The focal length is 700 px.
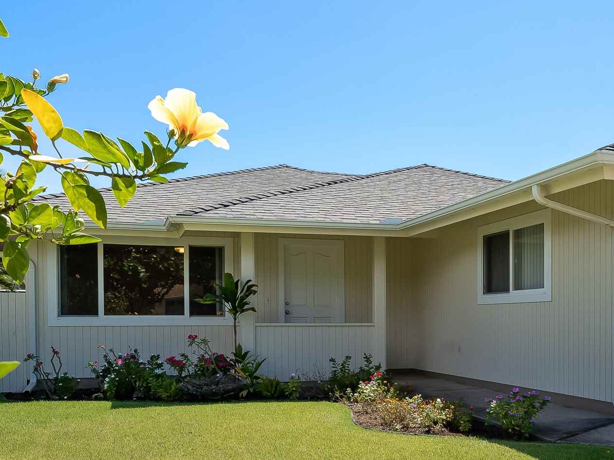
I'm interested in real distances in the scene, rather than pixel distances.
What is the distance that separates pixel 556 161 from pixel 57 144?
7421 mm

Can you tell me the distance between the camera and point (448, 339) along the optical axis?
12.8m

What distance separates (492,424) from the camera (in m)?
7.62

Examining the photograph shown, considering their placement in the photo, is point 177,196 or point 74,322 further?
point 177,196

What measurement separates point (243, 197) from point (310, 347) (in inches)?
162

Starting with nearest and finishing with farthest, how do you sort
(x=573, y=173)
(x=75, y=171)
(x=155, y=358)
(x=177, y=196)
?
(x=75, y=171) → (x=573, y=173) → (x=155, y=358) → (x=177, y=196)

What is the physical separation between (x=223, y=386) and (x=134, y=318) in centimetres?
245

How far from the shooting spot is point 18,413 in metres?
9.48

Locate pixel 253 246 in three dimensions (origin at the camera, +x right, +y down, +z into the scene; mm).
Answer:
(-865, 327, 12954)

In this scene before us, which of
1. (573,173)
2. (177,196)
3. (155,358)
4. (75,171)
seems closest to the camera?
(75,171)

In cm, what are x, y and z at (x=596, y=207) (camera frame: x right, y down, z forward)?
(375, -30, 859)

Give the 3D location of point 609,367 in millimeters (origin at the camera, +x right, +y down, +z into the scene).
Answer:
(3749, 1703, 8051)

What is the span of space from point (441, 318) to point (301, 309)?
8.91ft

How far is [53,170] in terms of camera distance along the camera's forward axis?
134 centimetres

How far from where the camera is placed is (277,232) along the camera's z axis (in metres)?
12.4

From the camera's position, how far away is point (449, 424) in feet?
25.8

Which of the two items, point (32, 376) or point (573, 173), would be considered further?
point (32, 376)

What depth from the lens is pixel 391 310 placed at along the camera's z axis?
14551mm

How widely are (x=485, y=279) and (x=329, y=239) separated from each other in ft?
11.7

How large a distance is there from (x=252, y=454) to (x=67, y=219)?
5.58m

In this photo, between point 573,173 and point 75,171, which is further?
point 573,173

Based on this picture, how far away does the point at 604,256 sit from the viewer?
8.29 m

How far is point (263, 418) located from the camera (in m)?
8.68
